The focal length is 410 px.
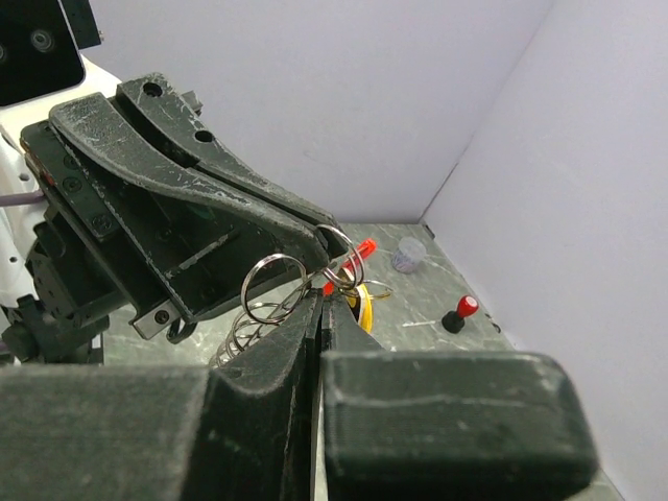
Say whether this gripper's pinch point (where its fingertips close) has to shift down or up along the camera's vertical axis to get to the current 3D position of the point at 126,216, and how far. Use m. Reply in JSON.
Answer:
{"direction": "up", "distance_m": 0.029}

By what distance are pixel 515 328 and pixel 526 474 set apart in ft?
2.915

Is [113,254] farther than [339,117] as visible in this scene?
No

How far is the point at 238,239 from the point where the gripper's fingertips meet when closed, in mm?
39

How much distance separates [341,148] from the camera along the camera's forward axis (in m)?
0.795

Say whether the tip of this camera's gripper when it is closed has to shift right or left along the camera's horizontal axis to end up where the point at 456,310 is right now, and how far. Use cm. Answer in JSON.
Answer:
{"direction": "right", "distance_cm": 22.0}

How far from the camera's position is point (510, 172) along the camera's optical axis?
83.3 centimetres

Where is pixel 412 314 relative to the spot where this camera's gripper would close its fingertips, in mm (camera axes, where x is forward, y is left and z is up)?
(633, -138, -111)

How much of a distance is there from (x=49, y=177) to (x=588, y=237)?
769 mm

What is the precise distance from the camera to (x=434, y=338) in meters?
0.759

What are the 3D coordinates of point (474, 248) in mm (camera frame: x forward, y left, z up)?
(922, -298, -3)

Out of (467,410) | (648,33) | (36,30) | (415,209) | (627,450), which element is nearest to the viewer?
(467,410)

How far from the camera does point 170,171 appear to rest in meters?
0.147

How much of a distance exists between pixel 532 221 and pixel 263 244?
0.768m

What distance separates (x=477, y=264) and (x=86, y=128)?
2.832 feet

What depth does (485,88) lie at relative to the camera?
0.825 meters

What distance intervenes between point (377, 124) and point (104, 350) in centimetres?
58.5

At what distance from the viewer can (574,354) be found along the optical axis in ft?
2.401

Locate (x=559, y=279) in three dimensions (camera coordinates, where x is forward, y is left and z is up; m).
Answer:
(0.753, -0.403, -0.058)

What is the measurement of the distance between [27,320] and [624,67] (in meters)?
0.863

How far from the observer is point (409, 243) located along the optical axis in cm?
86.3

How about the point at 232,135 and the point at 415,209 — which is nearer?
the point at 232,135

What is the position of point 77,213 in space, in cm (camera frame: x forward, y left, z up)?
(16.2, 10.5, 1.4)

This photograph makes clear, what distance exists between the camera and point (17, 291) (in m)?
0.372

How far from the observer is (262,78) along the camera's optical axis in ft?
2.077

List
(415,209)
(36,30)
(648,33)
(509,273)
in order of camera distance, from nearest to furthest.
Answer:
1. (36,30)
2. (648,33)
3. (509,273)
4. (415,209)
